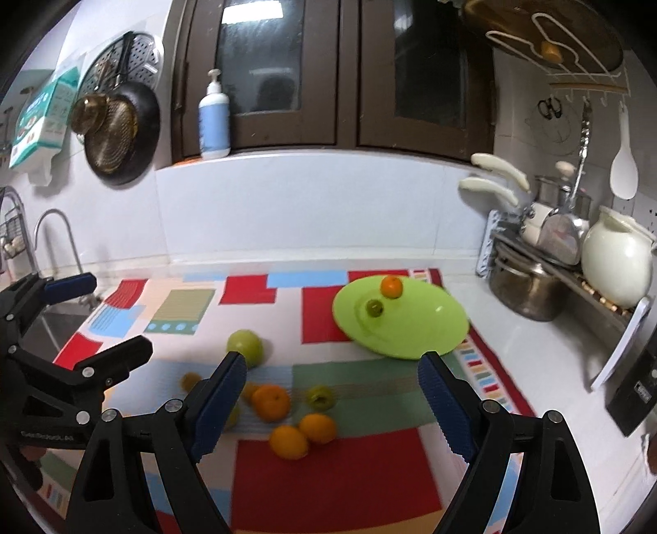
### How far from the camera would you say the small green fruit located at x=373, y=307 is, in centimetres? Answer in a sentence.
Looking through the camera, the small green fruit located at x=373, y=307 is about 38.5 centimetres away.

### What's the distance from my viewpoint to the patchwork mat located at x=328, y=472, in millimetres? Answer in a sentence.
The distance from the camera to the patchwork mat located at x=328, y=472 is 186 millimetres.

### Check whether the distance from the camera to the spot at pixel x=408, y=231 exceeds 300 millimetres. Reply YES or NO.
YES

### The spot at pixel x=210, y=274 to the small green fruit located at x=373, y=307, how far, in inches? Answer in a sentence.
The vector from the spot at pixel x=210, y=274 to the small green fruit located at x=373, y=307 has a length of 13.2 inches.

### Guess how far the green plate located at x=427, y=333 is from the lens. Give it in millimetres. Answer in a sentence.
From the viewpoint of this photo, the green plate located at x=427, y=333 is 360 millimetres away.

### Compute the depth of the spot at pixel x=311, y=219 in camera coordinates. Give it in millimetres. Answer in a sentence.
From the lens, the spot at pixel x=311, y=219 is about 473 millimetres away.

